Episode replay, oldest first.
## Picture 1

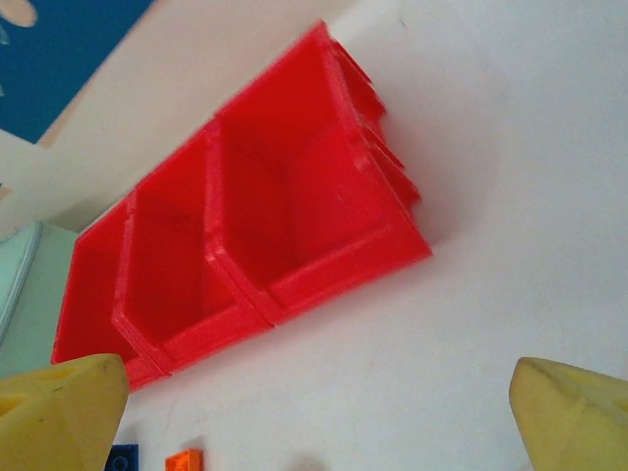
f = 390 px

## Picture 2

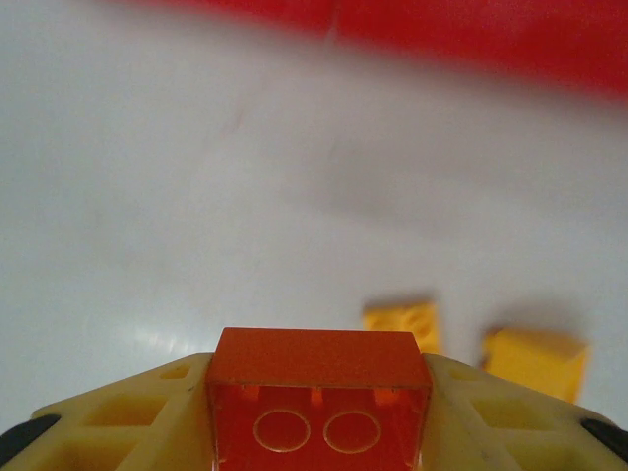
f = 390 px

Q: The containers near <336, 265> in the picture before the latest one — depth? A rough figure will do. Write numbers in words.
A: twenty-three centimetres
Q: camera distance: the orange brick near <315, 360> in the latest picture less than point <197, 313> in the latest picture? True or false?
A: true
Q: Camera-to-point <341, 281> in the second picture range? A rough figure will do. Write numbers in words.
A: eighteen centimetres
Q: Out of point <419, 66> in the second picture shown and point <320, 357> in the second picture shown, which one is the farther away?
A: point <419, 66> in the second picture shown
